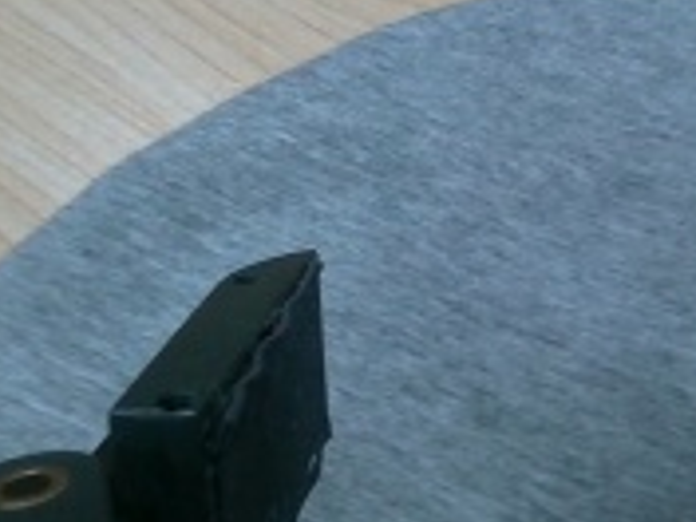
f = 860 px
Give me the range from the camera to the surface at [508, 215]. around 5.6 inches
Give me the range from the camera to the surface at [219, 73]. around 6.7 inches
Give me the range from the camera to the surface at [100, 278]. around 5.8 inches
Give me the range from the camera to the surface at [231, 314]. around 3.4 inches
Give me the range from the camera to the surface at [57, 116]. around 6.7 inches
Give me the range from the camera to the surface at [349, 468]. around 5.0 inches
